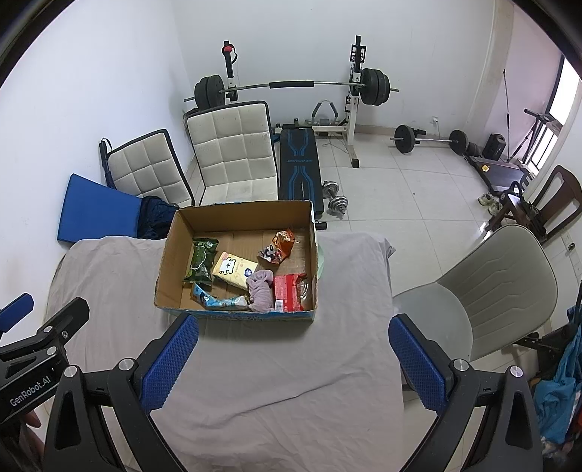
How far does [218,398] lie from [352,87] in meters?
2.04

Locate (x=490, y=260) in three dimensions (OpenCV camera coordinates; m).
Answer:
(0.701, 0.075, 0.586)

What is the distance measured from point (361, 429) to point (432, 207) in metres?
1.73

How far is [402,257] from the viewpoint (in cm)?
135.4

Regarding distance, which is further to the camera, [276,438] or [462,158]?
[462,158]

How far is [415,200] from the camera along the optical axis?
1637 millimetres

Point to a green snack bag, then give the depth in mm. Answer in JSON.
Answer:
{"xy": [201, 260], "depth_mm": 524}

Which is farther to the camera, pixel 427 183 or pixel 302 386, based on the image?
pixel 427 183

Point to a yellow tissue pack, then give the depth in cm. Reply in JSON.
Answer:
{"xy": [235, 271], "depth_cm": 50.6}

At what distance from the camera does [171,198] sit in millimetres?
1127

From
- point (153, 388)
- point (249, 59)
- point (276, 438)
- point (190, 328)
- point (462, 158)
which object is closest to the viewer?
point (153, 388)

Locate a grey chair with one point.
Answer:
(493, 287)

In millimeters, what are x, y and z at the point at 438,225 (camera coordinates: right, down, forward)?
(1110, -91, 1490)

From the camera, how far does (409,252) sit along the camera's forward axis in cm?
137.1

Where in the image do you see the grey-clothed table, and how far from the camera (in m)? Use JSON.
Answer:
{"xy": [119, 279], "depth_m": 0.551}

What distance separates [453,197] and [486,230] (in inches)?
16.84

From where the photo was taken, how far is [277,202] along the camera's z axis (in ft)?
1.74

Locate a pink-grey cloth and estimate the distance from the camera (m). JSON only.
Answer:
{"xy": [262, 291], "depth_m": 0.474}

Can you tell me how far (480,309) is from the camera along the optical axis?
637 mm

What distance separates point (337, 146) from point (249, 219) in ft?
5.81

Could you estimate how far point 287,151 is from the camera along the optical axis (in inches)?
68.10

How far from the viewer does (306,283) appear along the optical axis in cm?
52.4

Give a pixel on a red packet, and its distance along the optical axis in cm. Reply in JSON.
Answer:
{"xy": [289, 292], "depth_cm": 48.5}
